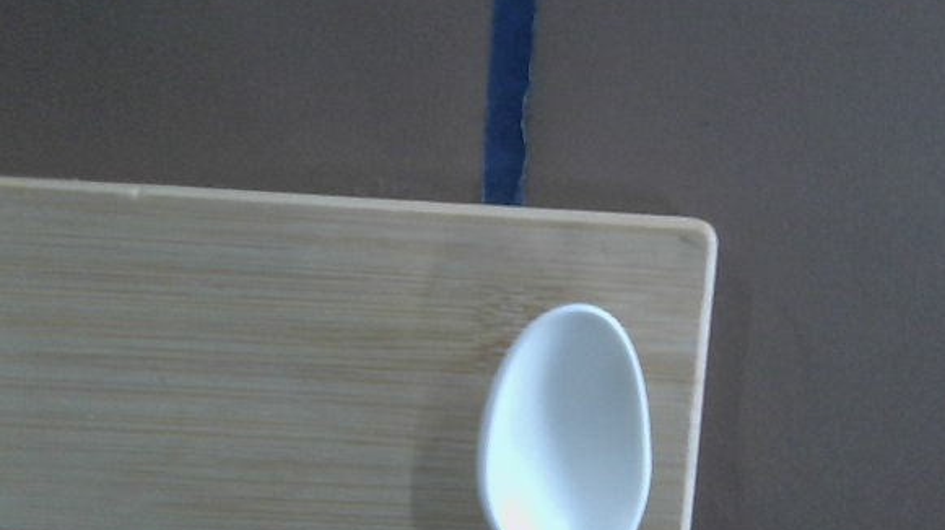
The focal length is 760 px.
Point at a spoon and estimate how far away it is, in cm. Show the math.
Pixel: (565, 433)
Edge pixels: (480, 492), (648, 492)
Apparent size = 648 - 480 = 168 px
True size ≈ 3.2 cm
Depth = focal length · true size / apparent size = 760 · 3.2 / 168 = 14.5 cm
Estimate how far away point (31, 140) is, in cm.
16.3
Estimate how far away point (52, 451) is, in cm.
16.0
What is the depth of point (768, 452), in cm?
17.6
